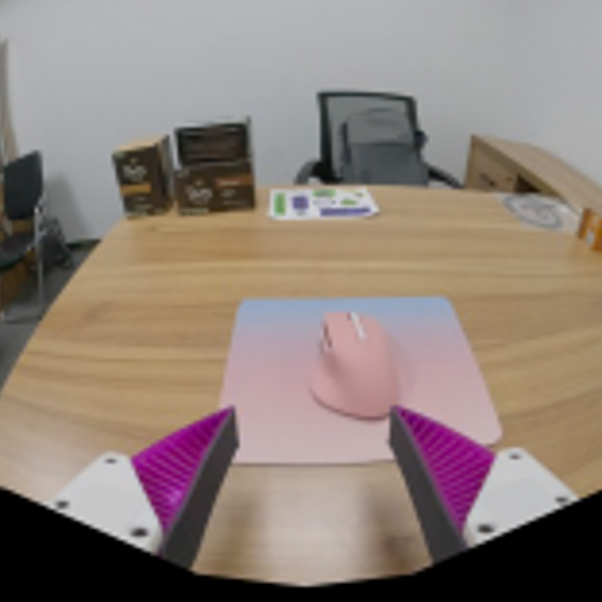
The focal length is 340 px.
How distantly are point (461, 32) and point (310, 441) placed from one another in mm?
2024

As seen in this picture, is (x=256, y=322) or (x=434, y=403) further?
(x=256, y=322)

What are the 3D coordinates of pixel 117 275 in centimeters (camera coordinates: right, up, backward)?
(-28.3, 3.5, -46.6)

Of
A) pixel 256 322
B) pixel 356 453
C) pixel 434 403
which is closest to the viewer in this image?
pixel 356 453

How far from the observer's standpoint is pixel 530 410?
0.881 ft

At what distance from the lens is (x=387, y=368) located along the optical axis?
29.1 centimetres

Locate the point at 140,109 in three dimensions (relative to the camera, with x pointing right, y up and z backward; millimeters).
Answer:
(-901, 1047, -1501)

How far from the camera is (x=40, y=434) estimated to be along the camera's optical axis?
251mm

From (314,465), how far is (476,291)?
317mm

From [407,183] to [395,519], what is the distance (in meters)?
1.199

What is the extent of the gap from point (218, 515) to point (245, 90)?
1.802 m

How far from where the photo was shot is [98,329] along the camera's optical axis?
37.7cm

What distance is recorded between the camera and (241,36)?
129.6 centimetres

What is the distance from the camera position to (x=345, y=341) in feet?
0.973

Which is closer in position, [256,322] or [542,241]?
[256,322]

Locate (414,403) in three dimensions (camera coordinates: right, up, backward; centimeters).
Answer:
(10.6, -9.7, -29.4)

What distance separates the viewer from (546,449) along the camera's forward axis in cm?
23.1

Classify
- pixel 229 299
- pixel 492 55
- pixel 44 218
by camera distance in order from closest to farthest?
pixel 229 299 < pixel 492 55 < pixel 44 218

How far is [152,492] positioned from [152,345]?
30.0cm

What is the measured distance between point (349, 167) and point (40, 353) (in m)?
1.145

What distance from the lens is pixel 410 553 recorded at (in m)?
0.186

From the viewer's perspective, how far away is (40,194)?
1.446 metres

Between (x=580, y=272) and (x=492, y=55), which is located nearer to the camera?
(x=580, y=272)
